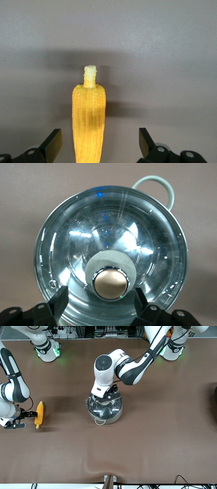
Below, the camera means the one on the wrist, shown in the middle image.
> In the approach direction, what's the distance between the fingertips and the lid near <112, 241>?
7 centimeters.
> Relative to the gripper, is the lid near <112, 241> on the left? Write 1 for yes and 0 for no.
0
